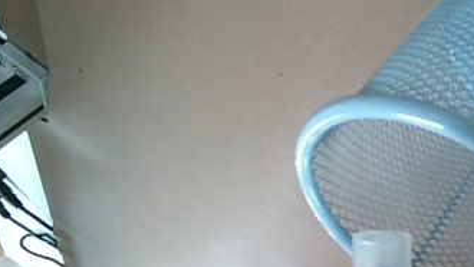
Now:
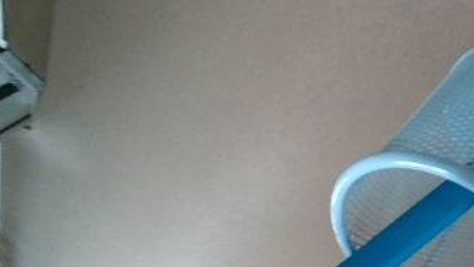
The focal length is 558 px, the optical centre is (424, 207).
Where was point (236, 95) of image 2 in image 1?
[225, 60]
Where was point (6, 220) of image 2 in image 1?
[56, 213]
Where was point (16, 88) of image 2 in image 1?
[23, 79]
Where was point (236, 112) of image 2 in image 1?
[229, 79]
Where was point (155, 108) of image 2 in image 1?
[153, 85]
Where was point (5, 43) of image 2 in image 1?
[3, 34]
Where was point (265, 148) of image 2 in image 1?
[266, 116]
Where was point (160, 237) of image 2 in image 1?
[190, 221]
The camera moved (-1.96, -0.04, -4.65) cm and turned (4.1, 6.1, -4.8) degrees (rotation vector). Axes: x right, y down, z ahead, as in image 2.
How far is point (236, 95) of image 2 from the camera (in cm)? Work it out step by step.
In image 1: (225, 60)
Lens distortion: small
Without the rotation = (225, 60) rotated by (-4.1, -6.1, 4.8) degrees = (171, 78)
Parallax in x = 171 − 236 = -65 px
Pixels from centre = 171 − 424 = -253 px
Depth = (focal length × move right − pixels from centre × move ahead) / parallax = (558 × (-1.96) − (-253) × (-4.65)) / (-65) = (-1093.68 − 1176.45) / (-65) = -2270.13 / (-65) = 34.9 cm
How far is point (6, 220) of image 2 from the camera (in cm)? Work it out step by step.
In image 1: (56, 213)
Lens distortion: too large to triangulate
Depth ≈ 78.1 cm
